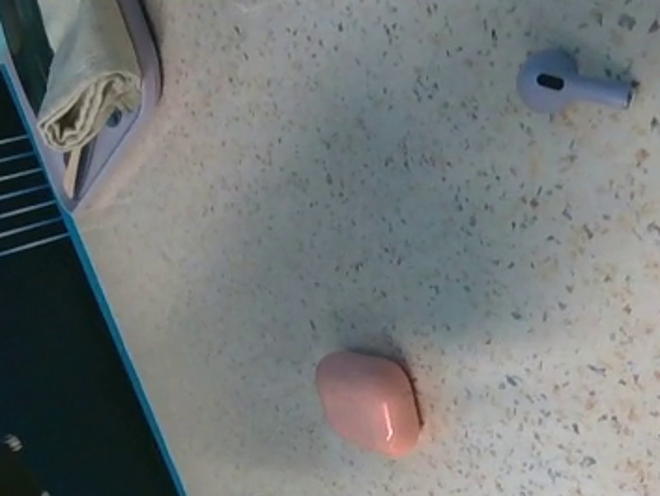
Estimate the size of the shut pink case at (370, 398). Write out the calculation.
Actual size ≈ 4.4 cm
Endpoints: (370, 350), (370, 450)
Size in pixels = 450 - 350 = 100 px
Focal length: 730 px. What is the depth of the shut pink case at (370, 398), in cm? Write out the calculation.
Depth = focal length * actual size / size in pixels = 730 * 4.4 / 100 = 32.1 cm
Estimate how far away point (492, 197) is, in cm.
23.7
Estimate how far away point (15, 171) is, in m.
0.760
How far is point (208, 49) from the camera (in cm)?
35.7
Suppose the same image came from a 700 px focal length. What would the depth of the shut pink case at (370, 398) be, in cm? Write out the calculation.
Depth = focal length * actual size / size in pixels = 700 * 4.4 / 100 = 30.8 cm
